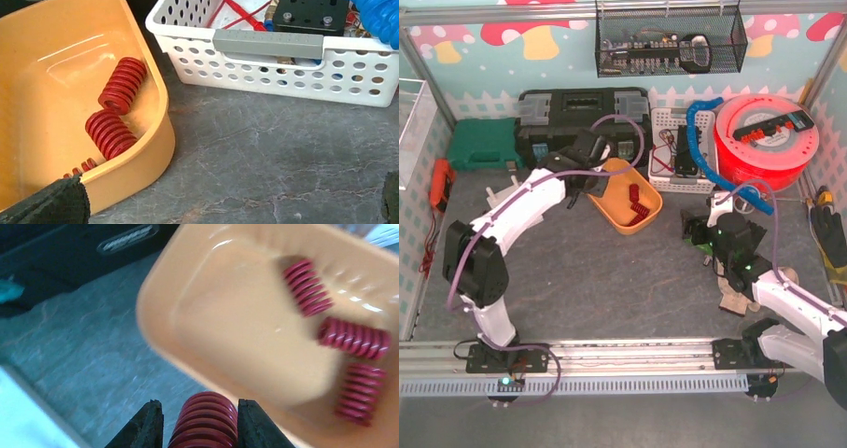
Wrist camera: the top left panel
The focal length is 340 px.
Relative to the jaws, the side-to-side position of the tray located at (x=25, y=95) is 22 centimetres to the left.
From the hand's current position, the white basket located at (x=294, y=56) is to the right.
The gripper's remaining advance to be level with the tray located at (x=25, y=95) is 24 centimetres.
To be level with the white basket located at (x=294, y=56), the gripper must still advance 15 centimetres.
